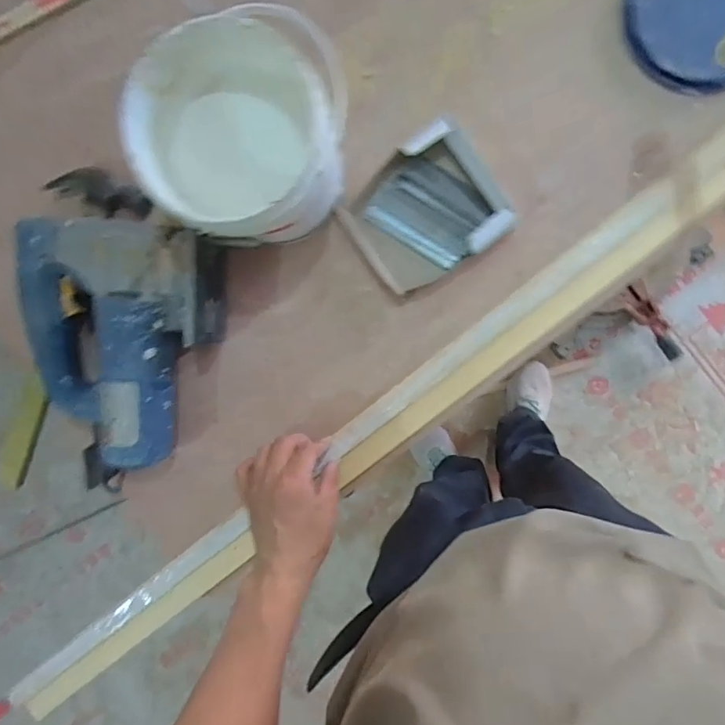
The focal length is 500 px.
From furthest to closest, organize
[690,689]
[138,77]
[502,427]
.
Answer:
[502,427], [138,77], [690,689]

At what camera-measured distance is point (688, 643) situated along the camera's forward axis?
0.25m

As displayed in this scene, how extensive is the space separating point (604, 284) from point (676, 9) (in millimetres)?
260

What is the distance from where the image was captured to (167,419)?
54.0 centimetres

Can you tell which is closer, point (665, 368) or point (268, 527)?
point (268, 527)

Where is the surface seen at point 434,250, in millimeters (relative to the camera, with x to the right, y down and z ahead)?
(75, -114, 505)

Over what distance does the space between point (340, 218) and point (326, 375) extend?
0.554 ft

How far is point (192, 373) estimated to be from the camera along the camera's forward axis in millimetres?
559

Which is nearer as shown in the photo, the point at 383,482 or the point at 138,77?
the point at 138,77

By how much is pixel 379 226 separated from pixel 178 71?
215 millimetres

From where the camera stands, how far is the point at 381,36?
0.52 meters

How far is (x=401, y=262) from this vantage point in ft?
1.68

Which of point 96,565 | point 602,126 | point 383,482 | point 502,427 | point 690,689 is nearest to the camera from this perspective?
point 690,689

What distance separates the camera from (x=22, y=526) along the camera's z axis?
1498 mm

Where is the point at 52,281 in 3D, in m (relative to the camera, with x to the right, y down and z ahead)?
(-0.314, -0.082, 0.532)

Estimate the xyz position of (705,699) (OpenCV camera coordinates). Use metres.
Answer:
(0.158, 0.156, 0.217)

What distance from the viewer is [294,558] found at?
433 millimetres

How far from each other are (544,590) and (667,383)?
1077 mm

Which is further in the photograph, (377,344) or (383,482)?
(383,482)

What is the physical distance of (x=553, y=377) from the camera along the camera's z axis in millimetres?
1220

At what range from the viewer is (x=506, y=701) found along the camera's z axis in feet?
0.77

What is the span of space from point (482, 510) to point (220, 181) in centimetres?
44.2

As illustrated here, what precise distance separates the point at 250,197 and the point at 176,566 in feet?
1.32
